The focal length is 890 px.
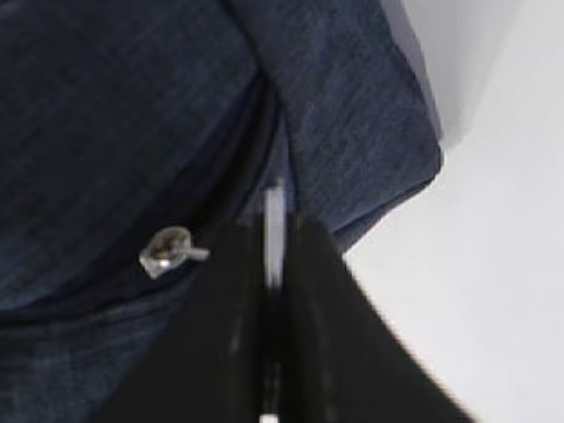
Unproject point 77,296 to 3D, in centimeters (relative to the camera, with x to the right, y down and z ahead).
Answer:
(-3.6, 1.5, 16.1)

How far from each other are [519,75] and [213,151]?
4.90 inches

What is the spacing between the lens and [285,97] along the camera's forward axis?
20.1 cm

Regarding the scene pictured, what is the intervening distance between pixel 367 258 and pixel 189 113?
15.9cm

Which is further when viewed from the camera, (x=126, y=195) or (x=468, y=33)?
(x=468, y=33)

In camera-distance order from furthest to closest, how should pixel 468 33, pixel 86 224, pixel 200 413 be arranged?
1. pixel 468 33
2. pixel 86 224
3. pixel 200 413

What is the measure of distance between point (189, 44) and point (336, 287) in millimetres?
94

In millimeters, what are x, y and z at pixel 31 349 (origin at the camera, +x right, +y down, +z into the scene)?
(-44, 24, 163)

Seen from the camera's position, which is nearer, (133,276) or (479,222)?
(133,276)

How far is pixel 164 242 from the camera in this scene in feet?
0.552

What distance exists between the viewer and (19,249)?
15.3cm

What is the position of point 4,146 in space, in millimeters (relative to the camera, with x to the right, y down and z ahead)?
(-47, -11, 151)

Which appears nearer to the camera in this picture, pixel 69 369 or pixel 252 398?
pixel 252 398

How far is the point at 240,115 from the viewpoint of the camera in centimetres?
18.8

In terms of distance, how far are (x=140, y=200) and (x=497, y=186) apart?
15.4cm

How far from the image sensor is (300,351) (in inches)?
3.55

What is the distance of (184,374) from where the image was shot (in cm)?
8.4

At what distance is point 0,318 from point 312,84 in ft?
0.304

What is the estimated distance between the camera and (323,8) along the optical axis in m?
0.222

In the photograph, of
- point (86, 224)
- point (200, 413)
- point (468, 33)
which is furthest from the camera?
point (468, 33)

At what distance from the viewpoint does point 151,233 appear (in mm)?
168

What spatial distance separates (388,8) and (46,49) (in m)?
0.143

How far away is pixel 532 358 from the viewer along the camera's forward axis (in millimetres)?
312
